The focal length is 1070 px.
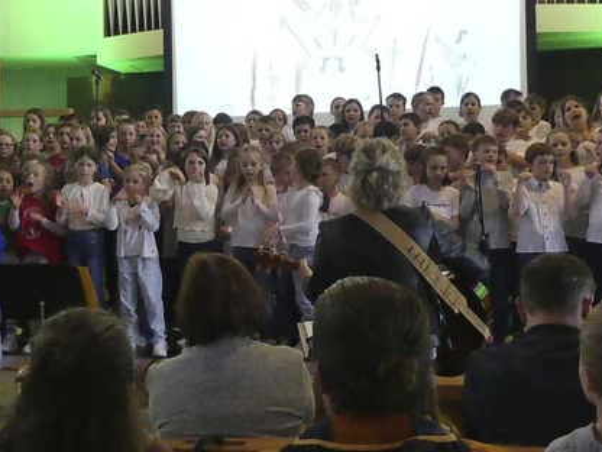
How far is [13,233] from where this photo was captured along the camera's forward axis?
23.4 feet

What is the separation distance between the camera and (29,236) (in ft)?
23.1

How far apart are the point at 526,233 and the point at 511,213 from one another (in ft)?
0.48

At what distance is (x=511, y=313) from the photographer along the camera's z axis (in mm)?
6441

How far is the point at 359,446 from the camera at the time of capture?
1.69m

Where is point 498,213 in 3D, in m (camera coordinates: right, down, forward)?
(1.18, -0.07, 6.42)

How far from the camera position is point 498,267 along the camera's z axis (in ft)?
21.3

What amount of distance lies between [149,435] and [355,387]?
43 centimetres

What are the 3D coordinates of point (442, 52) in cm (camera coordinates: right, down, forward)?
(136, -167, 1038)

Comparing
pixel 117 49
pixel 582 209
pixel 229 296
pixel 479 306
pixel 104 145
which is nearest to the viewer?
pixel 229 296

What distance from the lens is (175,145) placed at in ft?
25.3

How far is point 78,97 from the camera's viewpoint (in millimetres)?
14186

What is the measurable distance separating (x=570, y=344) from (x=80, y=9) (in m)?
11.9

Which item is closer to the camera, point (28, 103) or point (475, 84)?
point (475, 84)

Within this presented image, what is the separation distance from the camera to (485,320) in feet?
16.3

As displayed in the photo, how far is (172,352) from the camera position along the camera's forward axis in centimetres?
689

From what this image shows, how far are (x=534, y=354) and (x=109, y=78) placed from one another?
12019mm

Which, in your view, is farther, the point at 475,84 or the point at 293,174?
the point at 475,84

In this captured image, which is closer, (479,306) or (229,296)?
(229,296)

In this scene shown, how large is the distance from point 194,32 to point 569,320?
29.3 ft

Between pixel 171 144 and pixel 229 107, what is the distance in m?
3.20

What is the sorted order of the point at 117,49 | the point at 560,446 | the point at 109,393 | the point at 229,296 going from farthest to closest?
the point at 117,49 > the point at 229,296 > the point at 560,446 > the point at 109,393

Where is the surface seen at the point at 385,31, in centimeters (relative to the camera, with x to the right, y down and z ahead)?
(84, -194, 1069)
